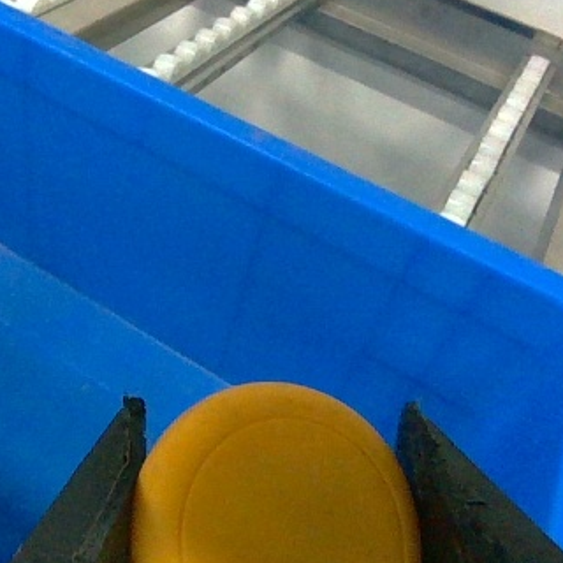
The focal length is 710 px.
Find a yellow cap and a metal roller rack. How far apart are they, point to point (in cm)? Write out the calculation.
Yellow cap: pixel (277, 541), depth ~ 7.9 cm
Metal roller rack: pixel (477, 65), depth ~ 84.1 cm
Gap across the image ~ 43.0 cm
Depth gap = 84.1 - 7.9 = 76.2 cm
Distance = sqrt(gap across the image**2 + depth gap**2) = sqrt(43.0**2 + 76.2**2) = 87.5 cm
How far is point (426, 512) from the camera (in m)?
0.08
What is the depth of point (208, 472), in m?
0.08
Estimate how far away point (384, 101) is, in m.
0.91
